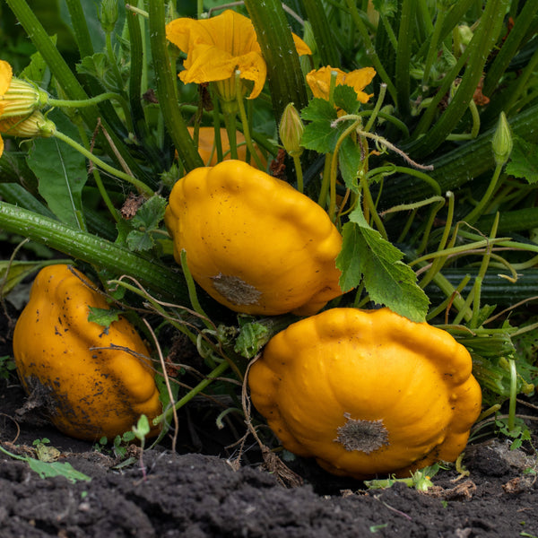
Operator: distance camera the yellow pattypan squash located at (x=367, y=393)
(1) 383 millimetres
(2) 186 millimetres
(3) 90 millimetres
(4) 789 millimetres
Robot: 4
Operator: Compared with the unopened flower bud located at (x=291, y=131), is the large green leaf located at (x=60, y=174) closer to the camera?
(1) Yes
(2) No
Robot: 2
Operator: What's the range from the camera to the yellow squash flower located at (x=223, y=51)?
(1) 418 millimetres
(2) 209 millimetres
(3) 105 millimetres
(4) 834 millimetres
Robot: 4
